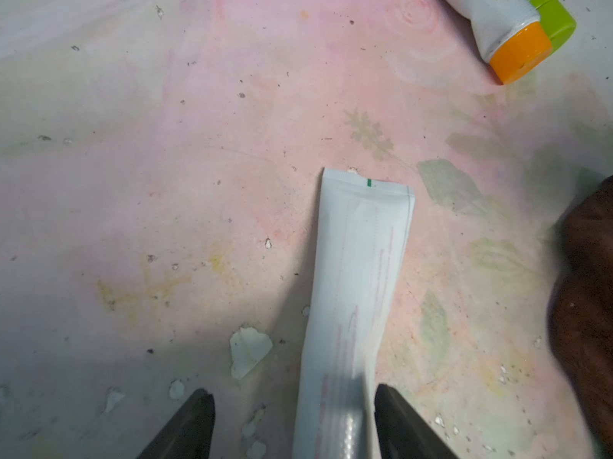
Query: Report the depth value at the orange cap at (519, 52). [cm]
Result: Around 17.7 cm.
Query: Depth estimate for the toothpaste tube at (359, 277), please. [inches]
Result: Approximately 4.7 in.
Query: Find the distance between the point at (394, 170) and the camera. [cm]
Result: Estimated at 15.4 cm.
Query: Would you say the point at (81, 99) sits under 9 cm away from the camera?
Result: nope
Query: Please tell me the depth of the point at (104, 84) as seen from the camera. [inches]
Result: I'd estimate 4.9 in.
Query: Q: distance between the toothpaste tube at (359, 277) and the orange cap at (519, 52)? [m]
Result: It comes to 0.181 m.
